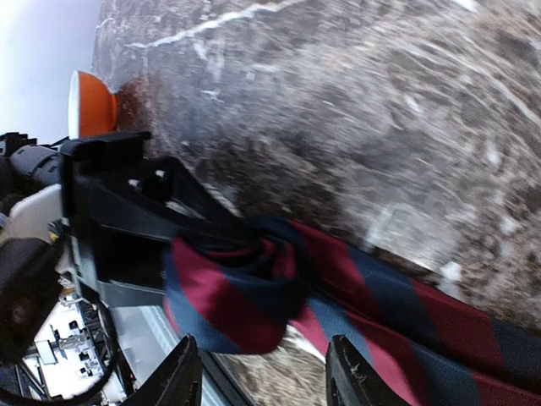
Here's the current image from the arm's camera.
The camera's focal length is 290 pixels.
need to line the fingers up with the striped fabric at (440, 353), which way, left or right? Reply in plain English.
The striped fabric at (440, 353) lies to the gripper's right.
